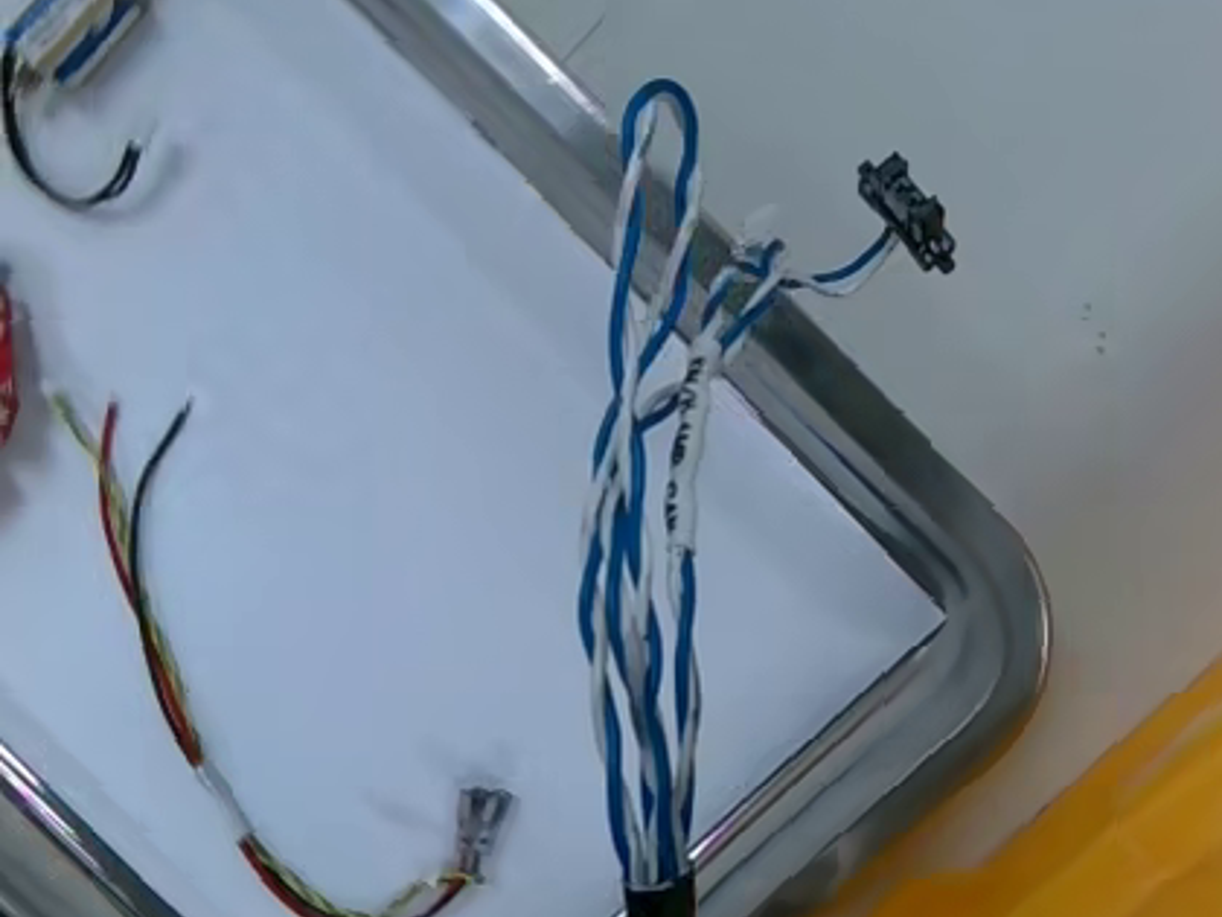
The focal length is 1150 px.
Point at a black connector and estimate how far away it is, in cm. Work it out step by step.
Position in the image: (915, 219)
Edges: (867, 160), (952, 259)
Span in pixels = √((952 − 867)² + (259 − 160)²) = 130 px
Real span ≈ 3.2 cm
Depth = focal length × real span ÷ span in pixels = 1150 × 3.2 ÷ 130 = 28.3 cm
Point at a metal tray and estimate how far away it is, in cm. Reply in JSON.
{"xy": [65, 909], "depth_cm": 29.9}
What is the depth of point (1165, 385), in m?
0.281
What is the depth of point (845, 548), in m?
0.290
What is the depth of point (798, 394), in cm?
27.7
